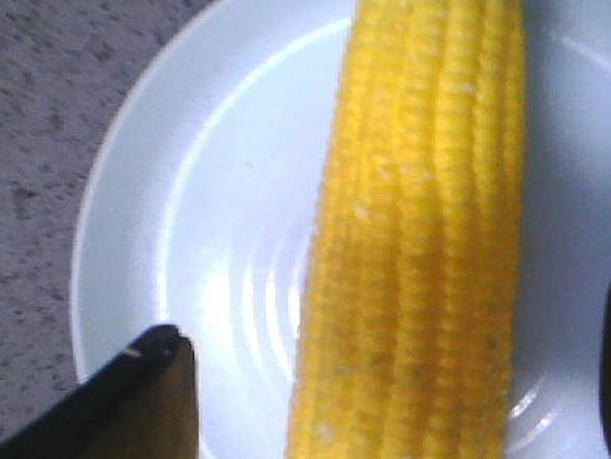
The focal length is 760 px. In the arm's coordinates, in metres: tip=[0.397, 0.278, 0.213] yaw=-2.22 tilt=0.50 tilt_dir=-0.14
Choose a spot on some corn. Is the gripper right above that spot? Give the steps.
Corn: pixel (398, 408)
Where the gripper would land: (460, 333)
Error right in the image ≈ -0.014 m
Error up in the image ≈ -0.015 m
Image right, in the arm's axes = (cos(yaw), sin(yaw)) = (cos(-2.22), sin(-2.22)) = (-0.605, -0.797)
Image up, in the arm's axes = (-sin(yaw), cos(yaw)) = (0.797, -0.605)
Move = error right × image right + error up × image up = -0.014 × (-0.605, -0.797) + (-0.015) × (0.797, -0.605) = (-0.003, 0.020) m
Target = tip + move = (0.397, 0.278) + (-0.003, 0.020) = (0.394, 0.298) m
Distance to move = √((-0.003)² + 0.020²) = 0.02022 m
Lined up (within 0.02 m)? 0.02022 ≥ 0.02, so no
